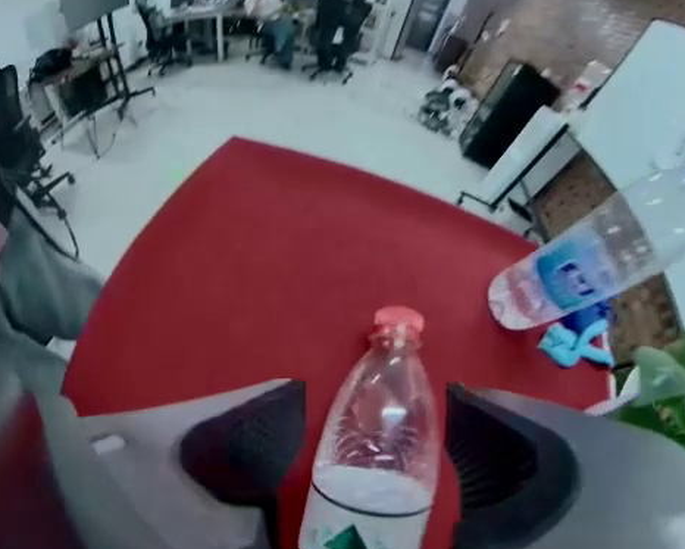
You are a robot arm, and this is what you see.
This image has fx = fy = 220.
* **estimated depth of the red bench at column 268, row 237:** 193 millimetres.
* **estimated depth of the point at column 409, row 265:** 204 millimetres.
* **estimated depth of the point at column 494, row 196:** 1415 millimetres.
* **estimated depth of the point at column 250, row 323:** 160 millimetres.
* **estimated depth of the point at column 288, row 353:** 155 millimetres.
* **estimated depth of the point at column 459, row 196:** 1529 millimetres.
